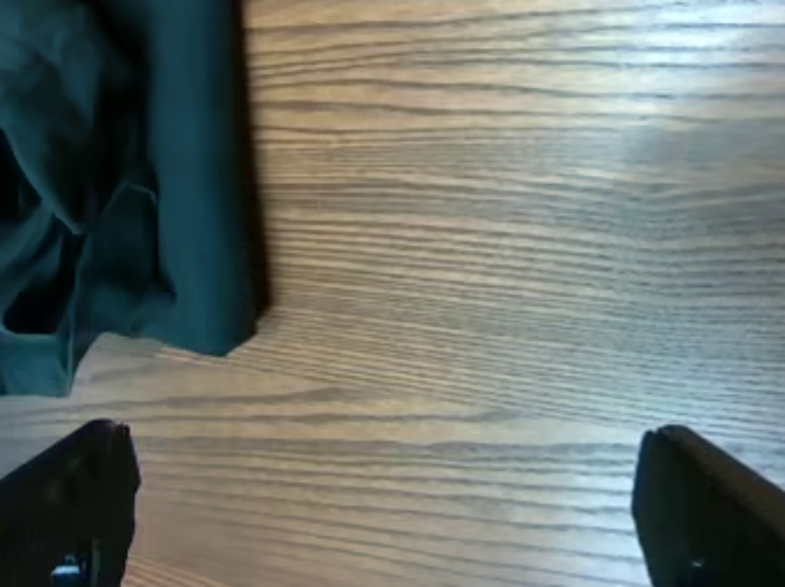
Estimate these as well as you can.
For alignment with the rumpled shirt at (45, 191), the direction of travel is left.
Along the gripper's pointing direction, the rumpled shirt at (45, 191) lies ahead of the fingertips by 188 millimeters.
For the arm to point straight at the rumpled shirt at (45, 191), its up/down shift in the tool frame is 49 millimeters down.
